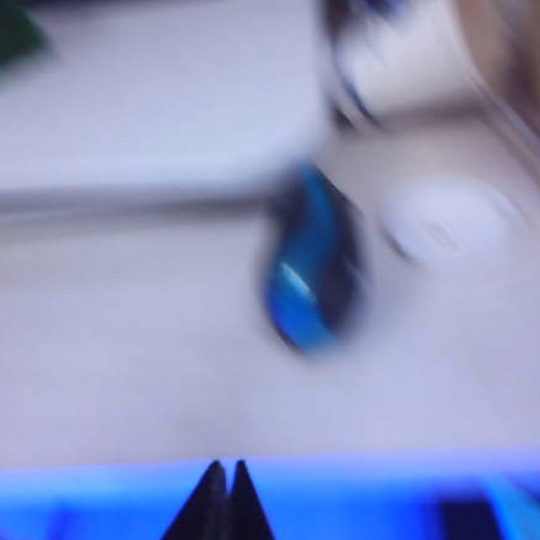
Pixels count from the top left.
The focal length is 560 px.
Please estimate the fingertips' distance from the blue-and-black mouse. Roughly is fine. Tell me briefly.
Measured from the fingertips, the blue-and-black mouse is 6 inches away.
